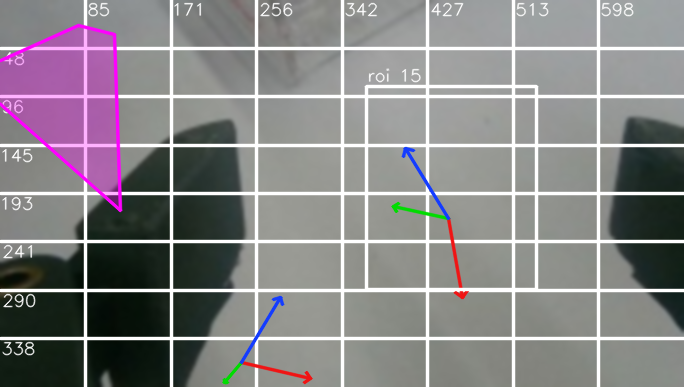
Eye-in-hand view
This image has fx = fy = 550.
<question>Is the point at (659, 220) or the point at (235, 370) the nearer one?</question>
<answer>the point at (659, 220)</answer>
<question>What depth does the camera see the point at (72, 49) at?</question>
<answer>248 mm</answer>
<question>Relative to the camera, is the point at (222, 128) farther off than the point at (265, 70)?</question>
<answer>no</answer>
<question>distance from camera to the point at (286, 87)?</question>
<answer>228 mm</answer>
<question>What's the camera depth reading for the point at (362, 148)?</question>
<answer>210 mm</answer>
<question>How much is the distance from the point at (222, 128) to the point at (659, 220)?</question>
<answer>74 mm</answer>
